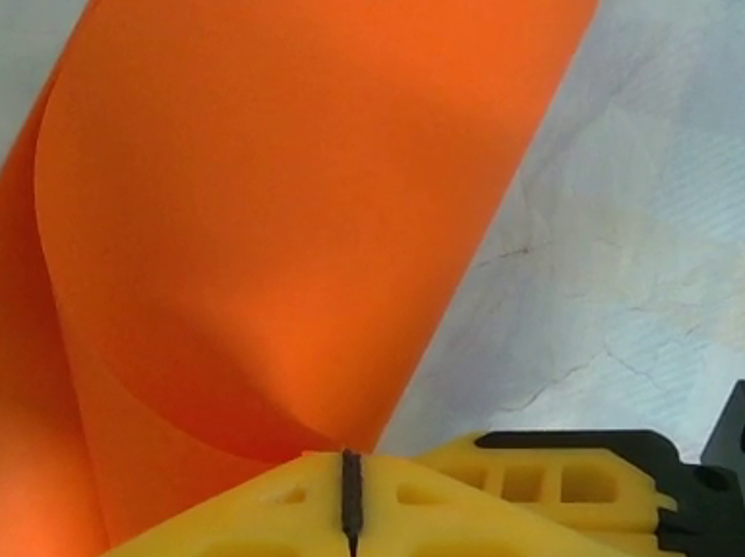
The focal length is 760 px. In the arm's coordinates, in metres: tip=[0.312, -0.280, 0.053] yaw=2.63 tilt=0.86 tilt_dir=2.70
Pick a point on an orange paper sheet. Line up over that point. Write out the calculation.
Orange paper sheet: pixel (196, 291)
Going straight down, the gripper lands at: (188, 395)
Offset right in the picture ≈ 0.003 m
Offset up in the picture ≈ 0.017 m
Picture right, in the arm's axes = (cos(yaw), sin(yaw)) = (cos(2.63), sin(2.63)) = (-0.872, 0.490)
Picture up, in the arm's axes = (-sin(yaw), cos(yaw)) = (-0.490, -0.872)
Move = offset right × picture right + offset up × picture up = 0.003 × (-0.872, 0.490) + 0.017 × (-0.490, -0.872) = (-0.011, -0.013) m
Target = tip + move = (0.312, -0.280) + (-0.011, -0.013) = (0.301, -0.293) m
Distance to move = √((-0.011)² + (-0.013)²) = 0.017 m
Already lined up (within 0.02 m)? 0.017 < 0.02, so yes
